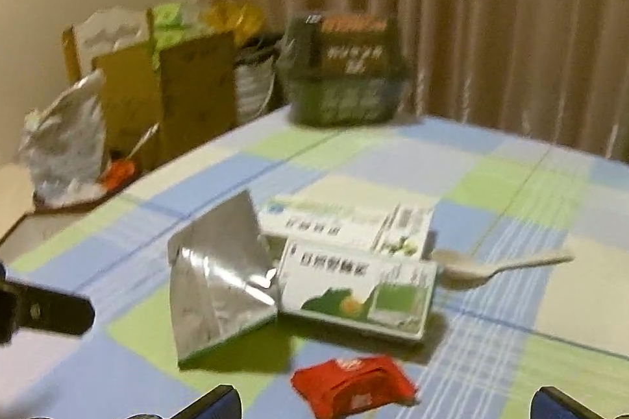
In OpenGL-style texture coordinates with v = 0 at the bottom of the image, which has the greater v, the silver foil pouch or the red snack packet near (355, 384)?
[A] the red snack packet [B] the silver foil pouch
[B] the silver foil pouch
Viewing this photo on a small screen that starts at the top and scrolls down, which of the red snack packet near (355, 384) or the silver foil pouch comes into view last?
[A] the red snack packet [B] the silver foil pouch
[A] the red snack packet
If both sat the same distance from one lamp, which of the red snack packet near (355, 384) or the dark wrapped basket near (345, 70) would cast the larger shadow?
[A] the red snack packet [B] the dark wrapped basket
[B] the dark wrapped basket
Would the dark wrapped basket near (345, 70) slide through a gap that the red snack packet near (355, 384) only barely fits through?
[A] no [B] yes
[A] no
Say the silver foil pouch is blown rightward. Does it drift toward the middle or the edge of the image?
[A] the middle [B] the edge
[A] the middle
